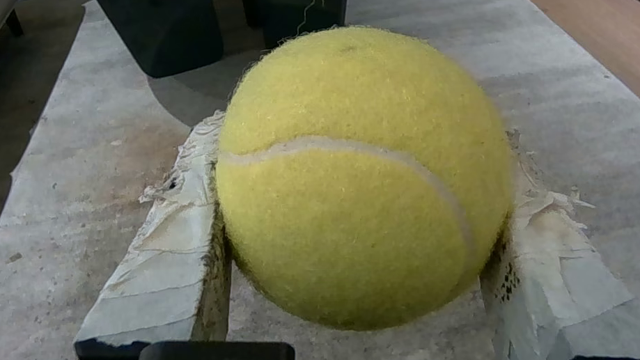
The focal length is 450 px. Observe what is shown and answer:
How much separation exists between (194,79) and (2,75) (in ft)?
2.116

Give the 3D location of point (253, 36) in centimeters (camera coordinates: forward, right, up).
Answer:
(139.4, -21.3, 45.4)

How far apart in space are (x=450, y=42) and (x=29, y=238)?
119.0 cm

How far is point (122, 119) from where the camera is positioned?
1180 millimetres

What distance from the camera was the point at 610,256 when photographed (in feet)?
2.696

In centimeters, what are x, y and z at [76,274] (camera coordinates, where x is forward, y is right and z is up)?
(87.6, -47.8, -18.5)

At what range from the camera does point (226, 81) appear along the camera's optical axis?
1258mm

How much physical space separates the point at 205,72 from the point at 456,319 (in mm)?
954

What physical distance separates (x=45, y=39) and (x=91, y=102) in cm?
47.7

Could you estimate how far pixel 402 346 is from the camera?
0.744 m

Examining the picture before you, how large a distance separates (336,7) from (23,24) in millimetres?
1263

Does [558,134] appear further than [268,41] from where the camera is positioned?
No

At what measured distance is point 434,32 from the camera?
53.08 inches

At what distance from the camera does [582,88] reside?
1.135 metres

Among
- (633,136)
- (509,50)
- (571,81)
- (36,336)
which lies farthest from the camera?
(509,50)

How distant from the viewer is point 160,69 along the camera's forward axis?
4.165 ft

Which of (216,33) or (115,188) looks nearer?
(115,188)

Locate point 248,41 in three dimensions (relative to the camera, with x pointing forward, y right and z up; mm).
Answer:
(1379, -226, 434)

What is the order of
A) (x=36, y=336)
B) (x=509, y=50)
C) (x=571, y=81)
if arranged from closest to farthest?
(x=36, y=336), (x=571, y=81), (x=509, y=50)

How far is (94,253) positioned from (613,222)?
1.021m

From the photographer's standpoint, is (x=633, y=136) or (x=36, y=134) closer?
(x=633, y=136)

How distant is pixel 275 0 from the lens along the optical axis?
1.102 m

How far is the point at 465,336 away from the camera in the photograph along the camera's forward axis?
0.747 m
